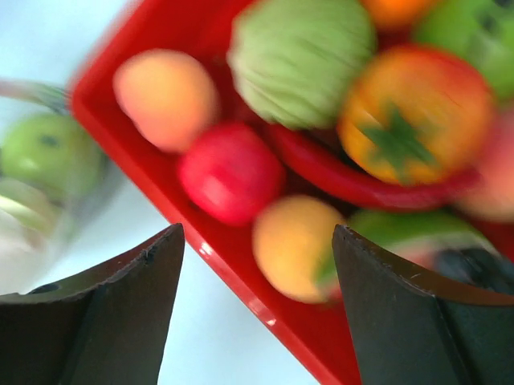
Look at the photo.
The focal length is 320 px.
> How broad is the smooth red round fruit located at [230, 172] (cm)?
7.0 cm
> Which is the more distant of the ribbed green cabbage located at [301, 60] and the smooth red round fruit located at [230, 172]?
the smooth red round fruit
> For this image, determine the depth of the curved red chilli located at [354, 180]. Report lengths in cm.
21.2 cm
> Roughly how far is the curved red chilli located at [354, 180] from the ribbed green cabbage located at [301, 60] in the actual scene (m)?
0.085 m
